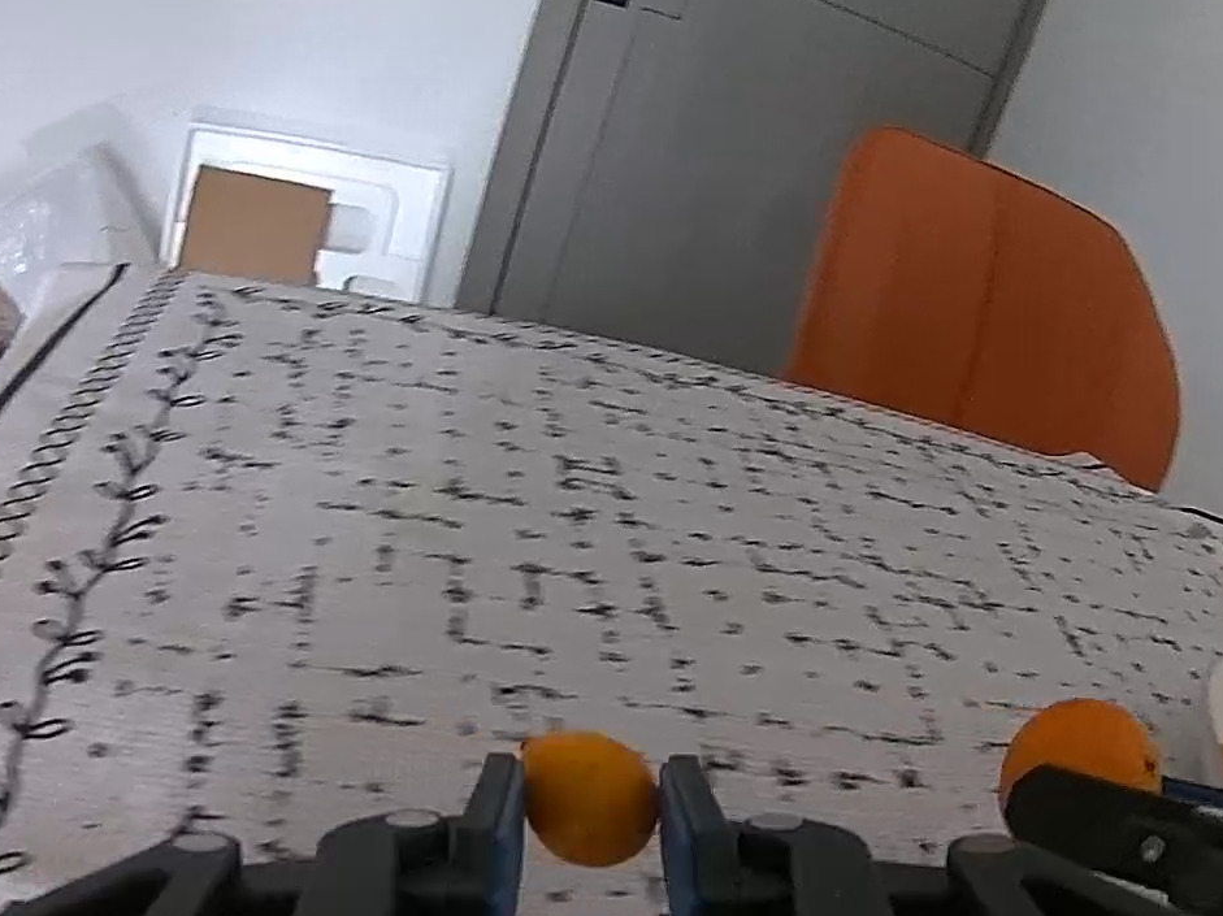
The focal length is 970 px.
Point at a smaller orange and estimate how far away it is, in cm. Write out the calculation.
Location: (592, 801)
Endpoints: (584, 732), (595, 867)
Apparent size = √((595 - 584)² + (867 - 732)²) = 135 px
Physical size ≈ 2.1 cm
Distance = focal length · physical size / apparent size = 970 · 2.1 / 135 = 15.1 cm
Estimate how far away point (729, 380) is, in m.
0.51
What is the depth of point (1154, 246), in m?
1.22
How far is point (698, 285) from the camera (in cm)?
173.9
